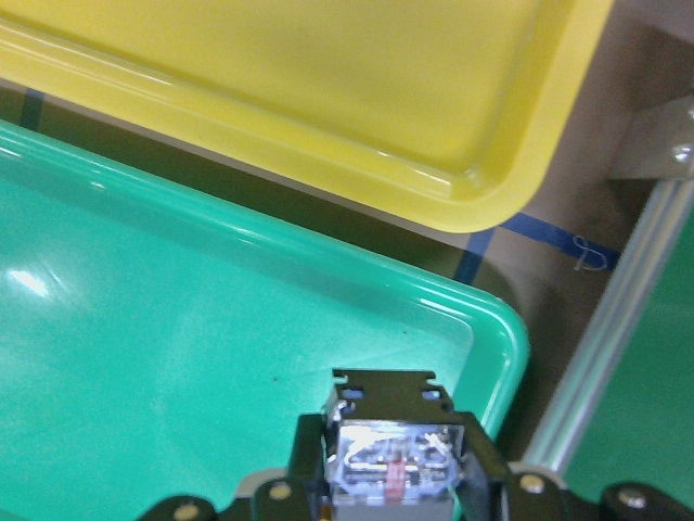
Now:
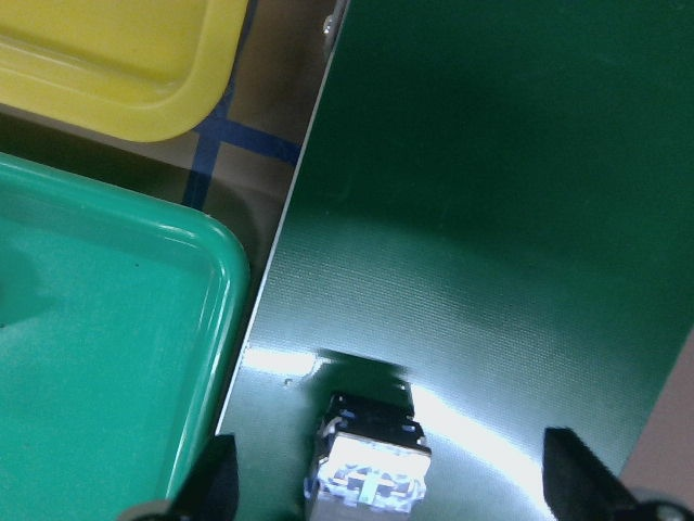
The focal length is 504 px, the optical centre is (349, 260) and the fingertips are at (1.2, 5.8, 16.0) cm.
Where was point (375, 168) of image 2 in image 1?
out of view
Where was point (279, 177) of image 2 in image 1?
[546, 260]
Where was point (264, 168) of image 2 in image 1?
[532, 251]
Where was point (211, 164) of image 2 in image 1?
[485, 245]
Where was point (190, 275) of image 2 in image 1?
[453, 345]
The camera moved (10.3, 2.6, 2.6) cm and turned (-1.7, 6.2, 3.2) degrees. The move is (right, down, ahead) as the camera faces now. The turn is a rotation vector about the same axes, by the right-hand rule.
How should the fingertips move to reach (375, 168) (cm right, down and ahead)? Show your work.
In image 1: out of view, so can't triangulate
Depth ≈ 16.4 cm
Right of the camera = (x - centre x) * depth / focal length = (375 - 349) * 16.4 / 504 = 0.8 cm
Down from the camera = (y - centre y) * depth / focal length = (168 - 260) * 16.4 / 504 = -3.0 cm
Offset = (right, down, depth) - fingertips = (0.8, -3.0, 16.4) - (1.2, 5.8, 16.0) = (-0.4, -8.8, 0.4) cm
Between the fingers? no
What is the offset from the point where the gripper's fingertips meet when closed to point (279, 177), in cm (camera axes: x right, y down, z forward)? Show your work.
In image 1: (546, 260)
Lens distortion: small
Corrected for the turn = (546, 260) rotated by (1.7, -6.2, -3.2) degrees = (485, 236)
Disparity in x = 485 - 279 = 206 px
Pixels from centre = 485 - 349 = 136 px
Depth = (focal length * move right - pixels from centre * move ahead) / disparity = (504 * 10.3 - 136 * 2.6) / 206 = (5191.2 - 353.6) / 206 = 4837.6 / 206 = 23.5 cm
Right of the camera = (x - centre x) * depth / focal length = (279 - 349) * 23.5 / 504 = -3.3 cm
Down from the camera = (y - centre y) * depth / focal length = (177 - 260) * 23.5 / 504 = -3.9 cm
Offset = (right, down, depth) - fingertips = (-3.3, -3.9, 23.5) - (1.2, 5.8, 16.0) = (-4.5, -9.7, 7.5) cm
Between the fingers? no
